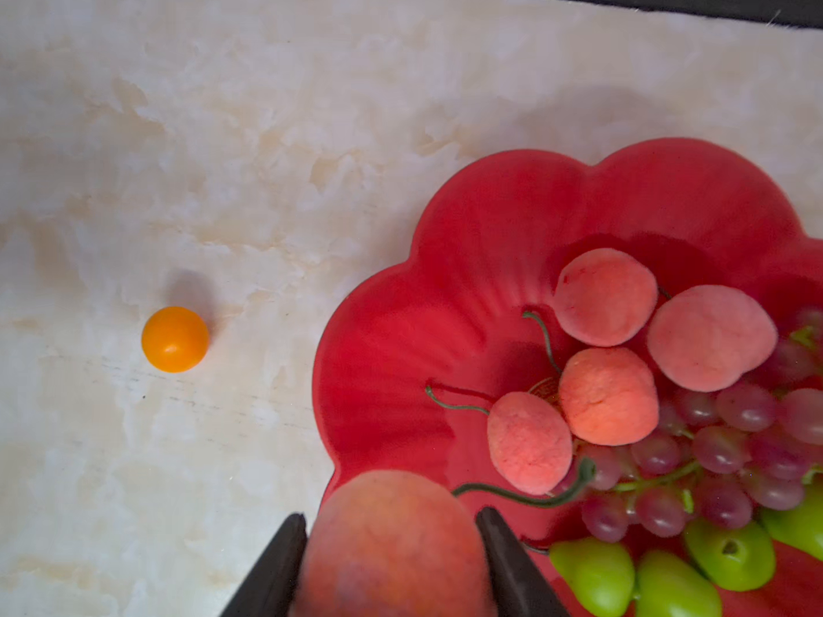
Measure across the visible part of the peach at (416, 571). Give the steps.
True size: about 3.6 cm
Opposite edges: (300, 571), (488, 571)
Apparent size = 488 - 300 = 188 px
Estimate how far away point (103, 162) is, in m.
0.24
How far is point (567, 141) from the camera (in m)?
0.22
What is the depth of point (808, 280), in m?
0.16
